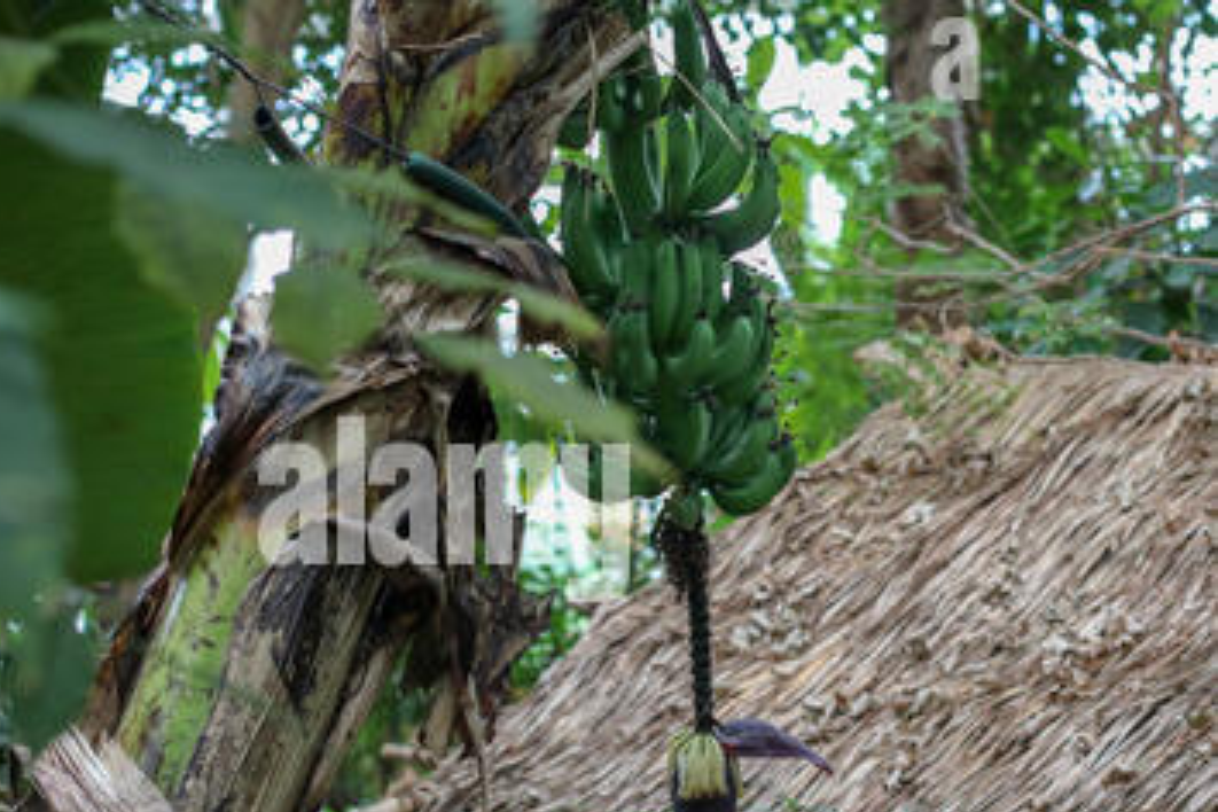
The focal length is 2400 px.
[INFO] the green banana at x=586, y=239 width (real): 0.04 m
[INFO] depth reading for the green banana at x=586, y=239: 2.45 m
